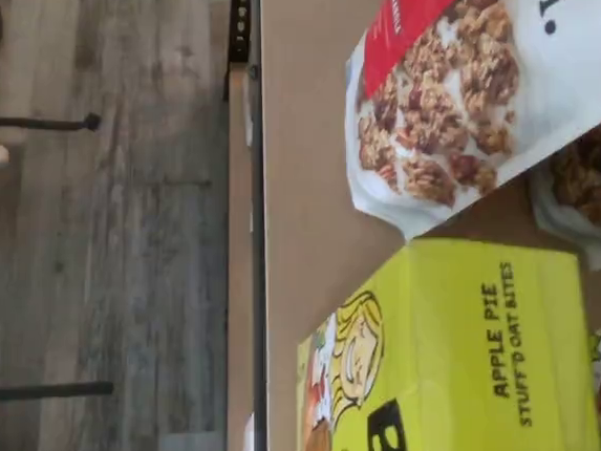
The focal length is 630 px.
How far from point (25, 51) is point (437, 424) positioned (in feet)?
4.027

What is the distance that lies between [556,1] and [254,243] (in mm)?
204

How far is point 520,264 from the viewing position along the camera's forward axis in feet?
0.544

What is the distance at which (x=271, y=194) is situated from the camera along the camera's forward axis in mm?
334

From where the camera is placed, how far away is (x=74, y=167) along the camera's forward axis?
1.109 meters

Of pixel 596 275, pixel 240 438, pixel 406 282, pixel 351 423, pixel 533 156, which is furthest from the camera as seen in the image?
pixel 240 438

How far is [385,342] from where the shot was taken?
0.574 ft

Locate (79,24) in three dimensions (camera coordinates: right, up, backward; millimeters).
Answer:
(-425, 386, -1226)

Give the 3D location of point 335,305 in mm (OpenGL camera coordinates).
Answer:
(17, -40, -316)

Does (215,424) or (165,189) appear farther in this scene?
(165,189)

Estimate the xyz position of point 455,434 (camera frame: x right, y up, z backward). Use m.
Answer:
(0.036, -0.048, -0.147)

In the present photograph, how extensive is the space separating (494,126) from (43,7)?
3.960ft

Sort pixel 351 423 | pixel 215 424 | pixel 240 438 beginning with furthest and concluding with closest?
pixel 215 424, pixel 240 438, pixel 351 423

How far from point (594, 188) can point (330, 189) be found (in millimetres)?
129

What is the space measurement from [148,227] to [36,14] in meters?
0.495

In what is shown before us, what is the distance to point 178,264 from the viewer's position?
106.5 cm

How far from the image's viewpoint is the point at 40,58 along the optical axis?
118.4 cm

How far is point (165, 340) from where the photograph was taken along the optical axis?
1014 millimetres

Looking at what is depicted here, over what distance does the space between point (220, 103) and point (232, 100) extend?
0.092 m

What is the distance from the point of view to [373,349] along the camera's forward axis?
18.3 cm

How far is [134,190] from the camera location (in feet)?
3.630

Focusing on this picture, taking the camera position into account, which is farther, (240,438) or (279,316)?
(240,438)

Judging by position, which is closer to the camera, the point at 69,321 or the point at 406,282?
the point at 406,282
